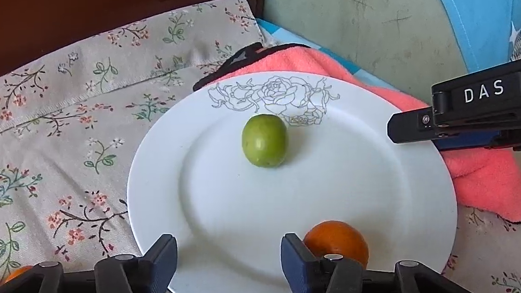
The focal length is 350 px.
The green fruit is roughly 3 centimetres across.
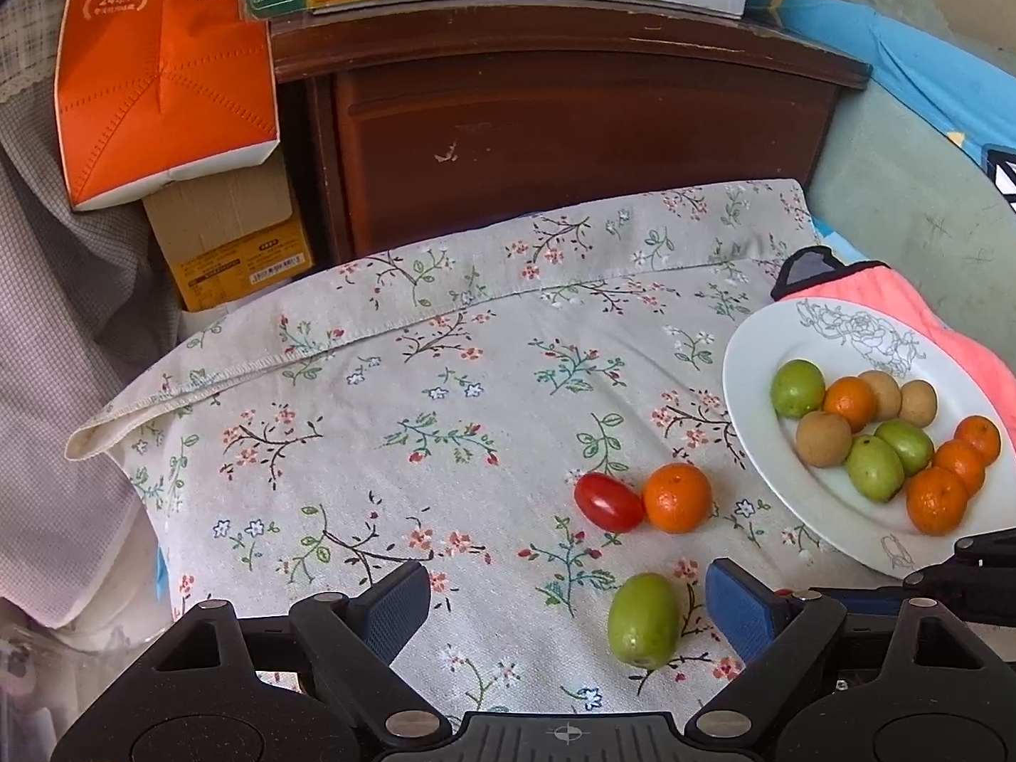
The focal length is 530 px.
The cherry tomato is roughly 2 centimetres across.
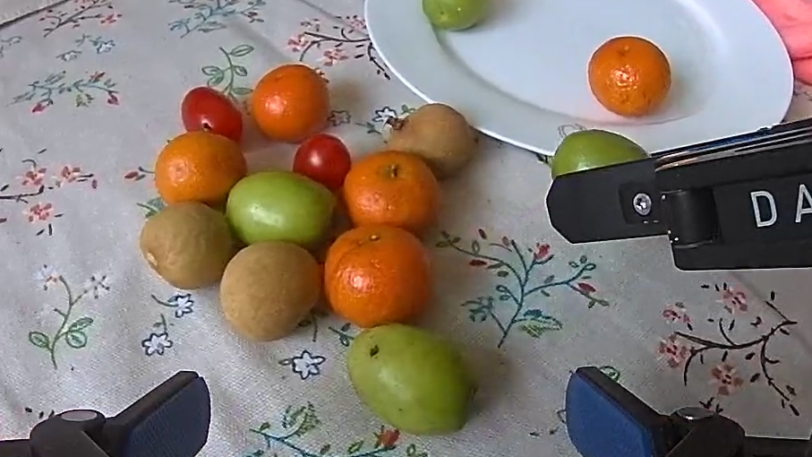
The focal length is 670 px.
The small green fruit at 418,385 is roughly 3 centimetres across.
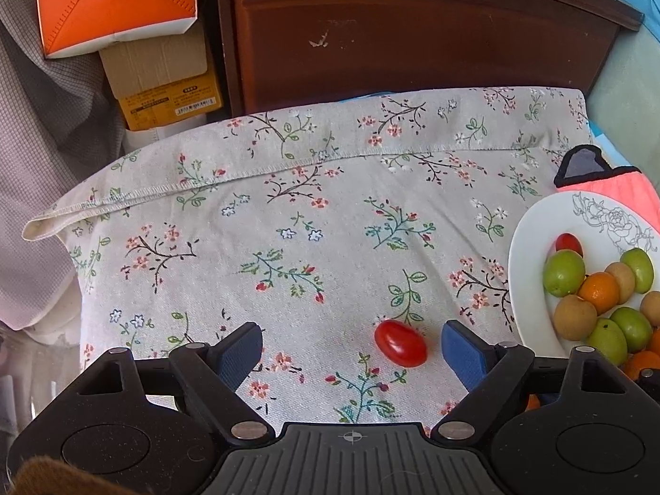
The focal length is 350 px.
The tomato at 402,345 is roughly 2 centimetres across.
